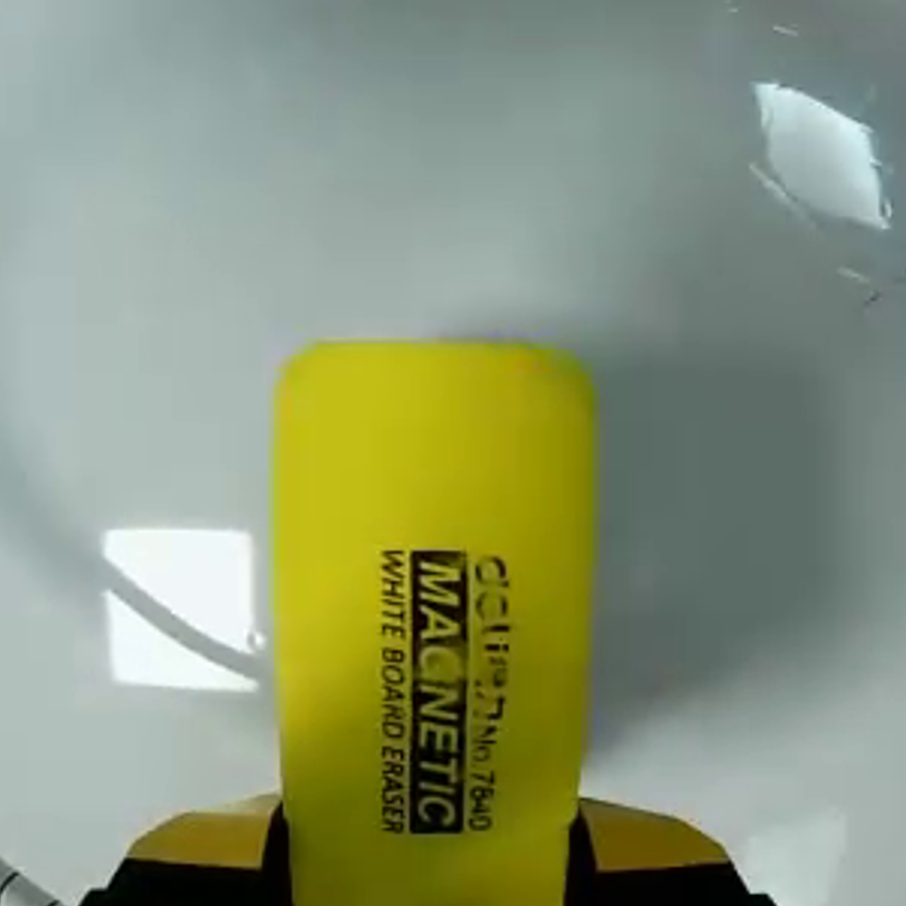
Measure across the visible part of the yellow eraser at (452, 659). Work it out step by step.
True size ≈ 4.4 cm
Opposite edges: (275, 659), (585, 659)
Size in pixels = 585 - 275 = 310 px
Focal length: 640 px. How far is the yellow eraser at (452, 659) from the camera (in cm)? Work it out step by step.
Distance from the camera = focal length · true size / size in pixels = 640 · 4.4 / 310 = 9.1 cm
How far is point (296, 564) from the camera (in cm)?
8.5
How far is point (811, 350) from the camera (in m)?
0.147
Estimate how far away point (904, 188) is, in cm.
14.0
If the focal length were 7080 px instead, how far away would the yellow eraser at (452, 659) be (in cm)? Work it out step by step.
Distance from the camera = focal length · true size / size in pixels = 7080 · 4.4 / 310 = 100.5 cm
